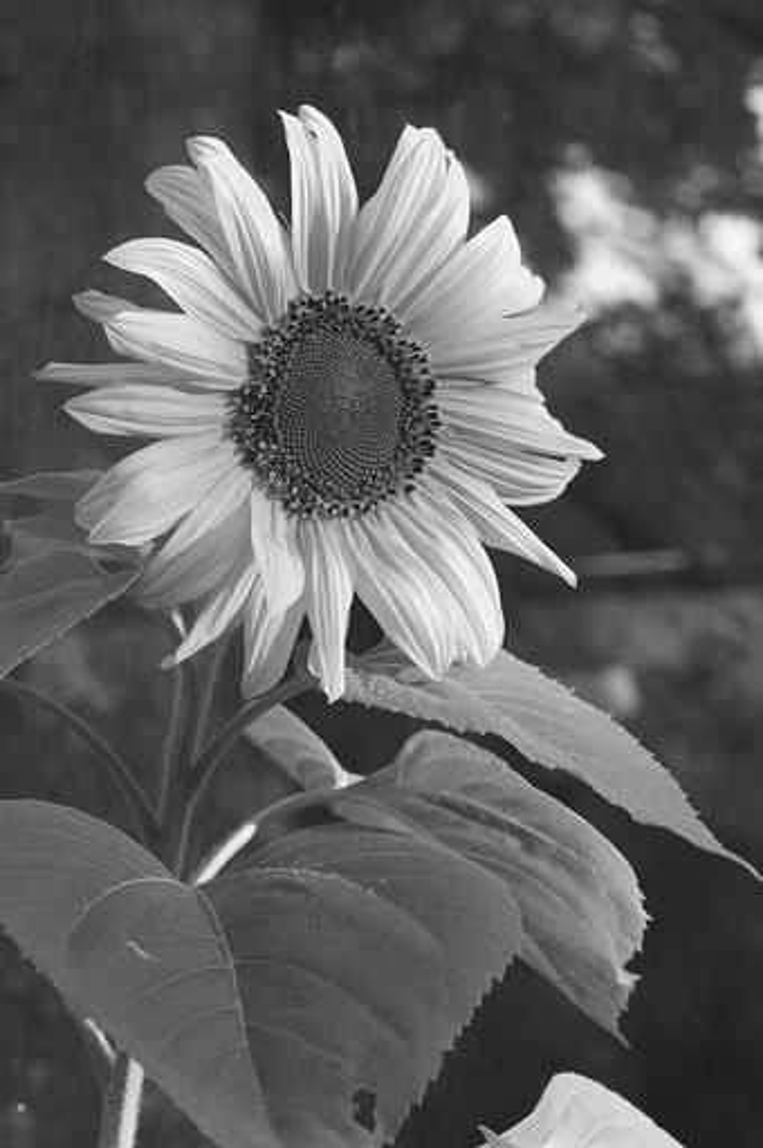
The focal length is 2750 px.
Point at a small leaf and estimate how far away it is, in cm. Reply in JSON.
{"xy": [537, 729], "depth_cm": 73.1}
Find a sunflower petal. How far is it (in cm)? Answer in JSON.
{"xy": [319, 200], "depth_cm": 73.0}
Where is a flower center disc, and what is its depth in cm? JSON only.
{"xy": [335, 409], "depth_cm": 75.2}
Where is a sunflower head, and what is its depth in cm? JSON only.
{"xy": [324, 409], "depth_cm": 74.9}
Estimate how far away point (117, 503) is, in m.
0.695
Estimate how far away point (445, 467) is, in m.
0.754
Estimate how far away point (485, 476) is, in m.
0.758
